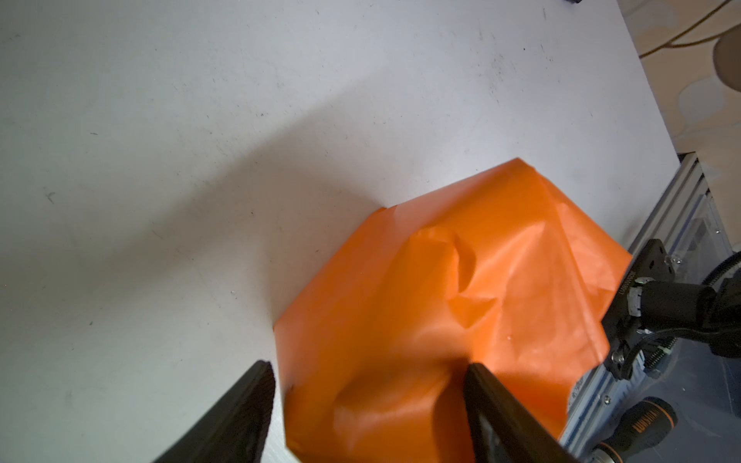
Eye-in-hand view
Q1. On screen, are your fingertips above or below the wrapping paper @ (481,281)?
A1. below

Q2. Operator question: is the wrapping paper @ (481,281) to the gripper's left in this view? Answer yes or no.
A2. no

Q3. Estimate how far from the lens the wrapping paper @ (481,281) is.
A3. roughly 94 millimetres

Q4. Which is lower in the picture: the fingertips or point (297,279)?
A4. the fingertips

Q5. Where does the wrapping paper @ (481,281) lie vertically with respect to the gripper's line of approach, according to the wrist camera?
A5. up 30 millimetres

